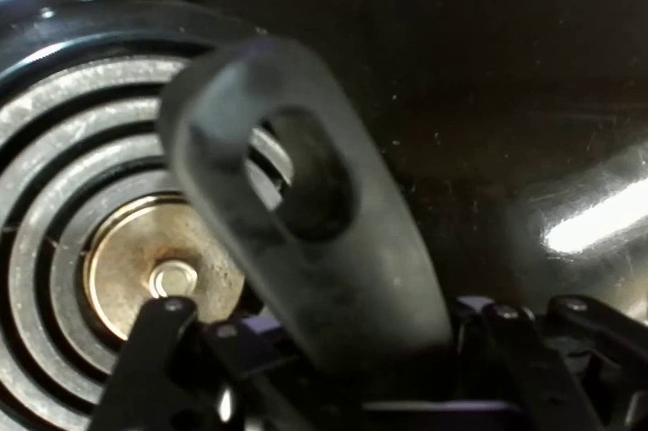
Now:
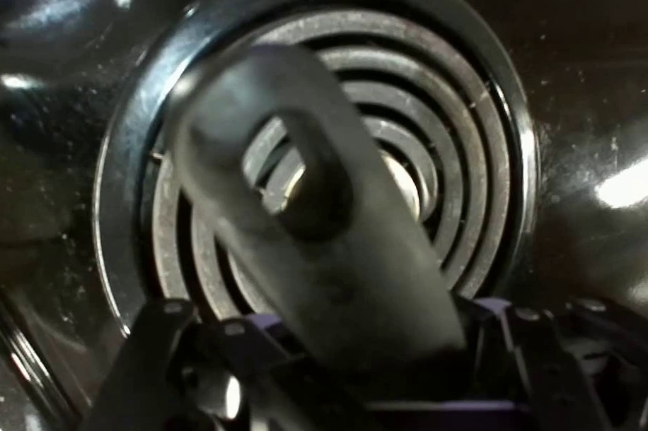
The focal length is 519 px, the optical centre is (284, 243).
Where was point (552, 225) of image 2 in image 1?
hidden
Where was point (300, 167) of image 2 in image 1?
[103, 220]
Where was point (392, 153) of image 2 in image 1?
hidden
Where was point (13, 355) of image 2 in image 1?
out of view
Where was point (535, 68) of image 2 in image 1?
[385, 128]
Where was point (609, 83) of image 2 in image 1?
[468, 146]
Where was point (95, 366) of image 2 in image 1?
out of view
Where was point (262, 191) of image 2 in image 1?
[53, 243]
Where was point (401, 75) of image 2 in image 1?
hidden
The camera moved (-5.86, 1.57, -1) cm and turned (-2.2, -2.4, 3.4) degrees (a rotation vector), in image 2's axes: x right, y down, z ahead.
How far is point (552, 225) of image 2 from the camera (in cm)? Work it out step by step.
Same point in image 1: hidden, so can't triangulate
Depth by eye ≈ 24.2 cm
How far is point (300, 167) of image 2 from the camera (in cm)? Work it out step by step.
Same point in image 1: (103, 220)
Lens distortion: small
Corrected for the turn = (103, 220) rotated by (2.2, 2.4, -3.4) degrees = (125, 210)
Shift in x = 125 - 300 = -175 px
Pixels from centre = 125 - 284 = -159 px
Depth = (focal length * move right - pixels from centre * move ahead) / shift = (519 * (-5.86) - (-159) * (-1)) / (-175) = (-3041.34 - 159) / (-175) = -3200.34 / (-175) = 18.3 cm
